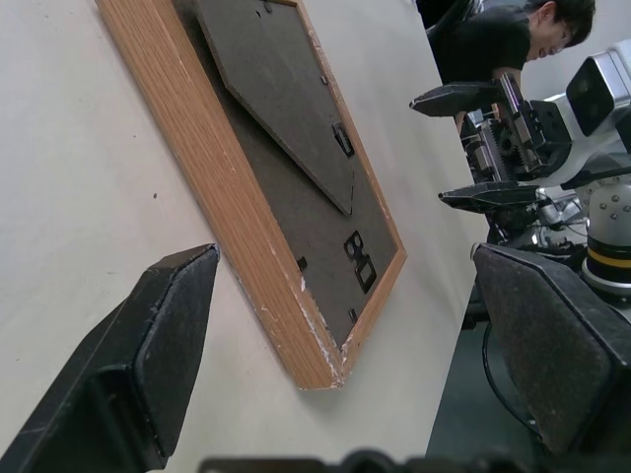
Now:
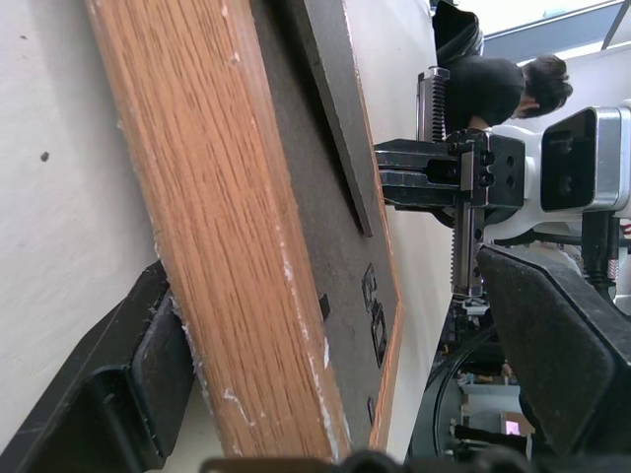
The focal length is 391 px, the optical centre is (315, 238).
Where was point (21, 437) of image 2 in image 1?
on the gripper
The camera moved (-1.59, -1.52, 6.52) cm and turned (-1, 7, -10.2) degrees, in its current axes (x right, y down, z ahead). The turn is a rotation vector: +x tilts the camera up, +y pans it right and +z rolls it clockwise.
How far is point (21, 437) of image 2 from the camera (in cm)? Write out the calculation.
In image 1: it moves with the camera, so can't triangulate
Depth ~ 5.4 cm
